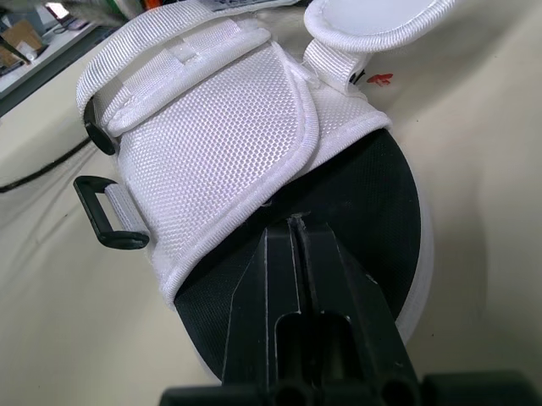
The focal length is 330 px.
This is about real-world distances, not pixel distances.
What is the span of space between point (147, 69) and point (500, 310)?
13.5cm

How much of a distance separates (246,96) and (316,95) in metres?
0.025

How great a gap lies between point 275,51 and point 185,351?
11.1 centimetres

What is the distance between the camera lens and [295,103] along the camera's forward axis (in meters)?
0.111

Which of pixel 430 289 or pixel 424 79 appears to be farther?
pixel 424 79

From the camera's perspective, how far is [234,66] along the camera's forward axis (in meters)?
0.124

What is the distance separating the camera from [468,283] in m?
0.085

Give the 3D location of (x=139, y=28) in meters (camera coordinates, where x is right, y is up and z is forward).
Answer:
(-0.050, 0.066, 0.121)

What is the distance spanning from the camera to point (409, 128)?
12.3 centimetres

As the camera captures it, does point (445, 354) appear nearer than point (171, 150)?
Yes

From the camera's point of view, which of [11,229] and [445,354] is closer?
[445,354]

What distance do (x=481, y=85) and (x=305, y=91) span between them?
0.222ft

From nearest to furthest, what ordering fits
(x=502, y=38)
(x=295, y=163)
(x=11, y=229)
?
(x=295, y=163) → (x=502, y=38) → (x=11, y=229)

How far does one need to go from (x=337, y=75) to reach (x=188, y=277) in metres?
0.087

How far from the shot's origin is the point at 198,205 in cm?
10.7

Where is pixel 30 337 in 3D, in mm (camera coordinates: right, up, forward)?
(-105, -58, 143)

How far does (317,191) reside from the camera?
0.115 metres

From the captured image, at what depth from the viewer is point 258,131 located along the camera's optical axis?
0.356 feet

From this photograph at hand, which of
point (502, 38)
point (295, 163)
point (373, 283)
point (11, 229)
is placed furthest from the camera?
point (11, 229)

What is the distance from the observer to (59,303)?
0.149 metres

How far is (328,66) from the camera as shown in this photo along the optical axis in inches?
4.70

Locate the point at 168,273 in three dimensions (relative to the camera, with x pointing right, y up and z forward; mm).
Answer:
(-34, -22, 106)

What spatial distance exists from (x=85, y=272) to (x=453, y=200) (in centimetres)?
15.6
